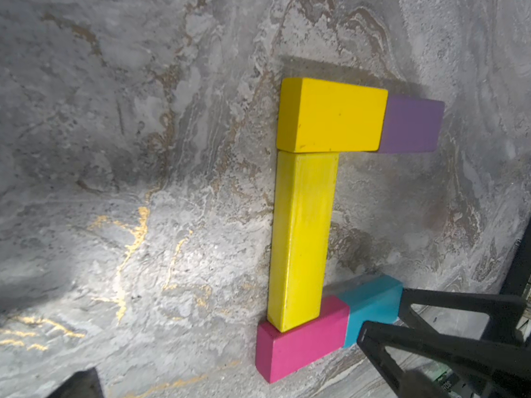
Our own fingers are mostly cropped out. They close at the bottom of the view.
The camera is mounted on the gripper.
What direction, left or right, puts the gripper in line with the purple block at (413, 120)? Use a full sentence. For alignment with the purple block at (413, 120), the direction of travel is right.
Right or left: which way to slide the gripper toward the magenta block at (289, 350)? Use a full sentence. To bring the tool in line with the magenta block at (289, 350), nudge it right.
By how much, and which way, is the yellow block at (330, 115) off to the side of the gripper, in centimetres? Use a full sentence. In the left-right direction, the yellow block at (330, 115) is displaced from the claw by 3.7cm to the right.
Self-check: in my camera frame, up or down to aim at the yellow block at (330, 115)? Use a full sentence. In the gripper's camera frame, the direction toward the yellow block at (330, 115) is up.
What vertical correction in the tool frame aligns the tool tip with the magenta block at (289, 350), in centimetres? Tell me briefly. Go 5.6cm down.
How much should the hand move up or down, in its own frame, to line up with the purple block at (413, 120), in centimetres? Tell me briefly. It's 4.9cm up.
